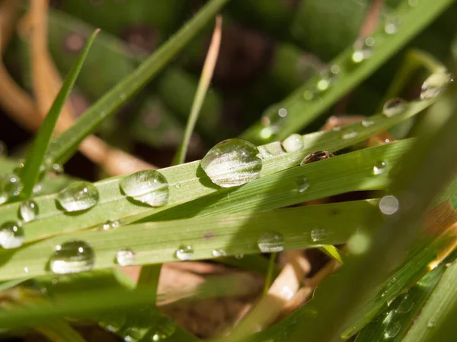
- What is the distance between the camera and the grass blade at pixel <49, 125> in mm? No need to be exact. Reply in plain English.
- 51 millimeters from the camera.
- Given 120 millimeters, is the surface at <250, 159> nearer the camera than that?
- Yes.
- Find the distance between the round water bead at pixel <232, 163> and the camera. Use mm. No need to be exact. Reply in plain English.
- That's 49 millimeters.
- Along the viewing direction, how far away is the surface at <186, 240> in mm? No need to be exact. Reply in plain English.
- That's 46 millimeters.
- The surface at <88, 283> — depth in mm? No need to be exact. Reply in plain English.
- That's 52 millimeters.
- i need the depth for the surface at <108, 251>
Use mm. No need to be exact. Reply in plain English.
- It's about 46 millimeters away.
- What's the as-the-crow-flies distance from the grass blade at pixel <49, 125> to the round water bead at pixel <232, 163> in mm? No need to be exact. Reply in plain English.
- 14 millimeters
